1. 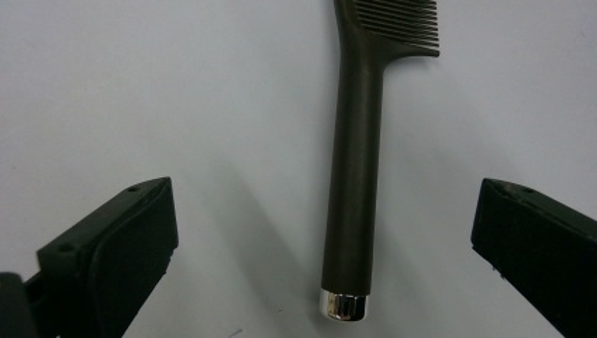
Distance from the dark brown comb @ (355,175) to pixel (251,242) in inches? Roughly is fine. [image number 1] Estimated: 2 inches.
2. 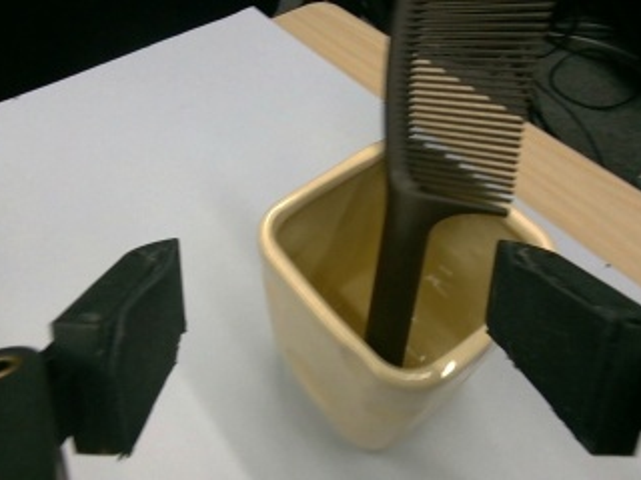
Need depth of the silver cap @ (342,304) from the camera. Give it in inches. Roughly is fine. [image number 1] Around 4 inches.
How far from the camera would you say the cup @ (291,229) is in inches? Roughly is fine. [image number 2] Maybe 6 inches.
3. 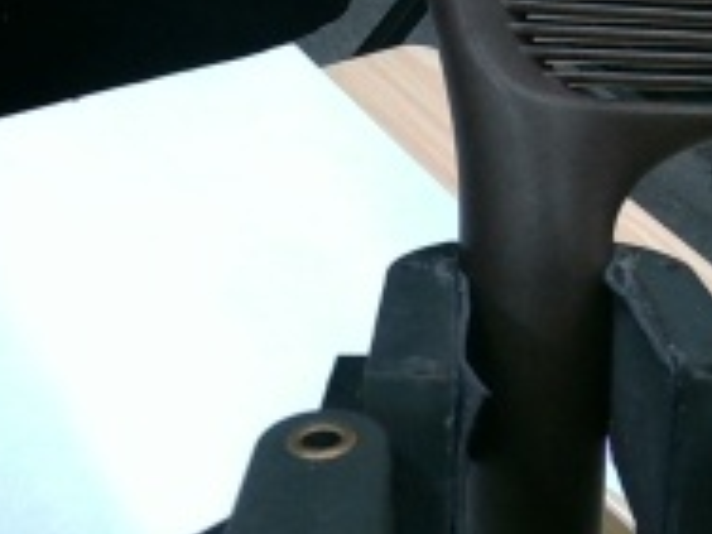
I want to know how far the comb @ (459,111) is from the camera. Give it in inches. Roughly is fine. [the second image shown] It's about 6 inches away.
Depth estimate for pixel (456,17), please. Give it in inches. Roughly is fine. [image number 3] Around 4 inches.
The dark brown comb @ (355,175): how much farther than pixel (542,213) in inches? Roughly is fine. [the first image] 2 inches behind.
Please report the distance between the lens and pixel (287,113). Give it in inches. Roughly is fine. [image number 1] Approximately 5 inches.
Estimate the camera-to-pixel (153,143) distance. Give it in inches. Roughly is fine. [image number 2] 13 inches, roughly.
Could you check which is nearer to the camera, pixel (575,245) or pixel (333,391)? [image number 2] Pixel (333,391), it seems.
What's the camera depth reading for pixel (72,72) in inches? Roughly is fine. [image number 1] I'd say 5 inches.
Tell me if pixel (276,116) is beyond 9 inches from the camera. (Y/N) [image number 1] N.
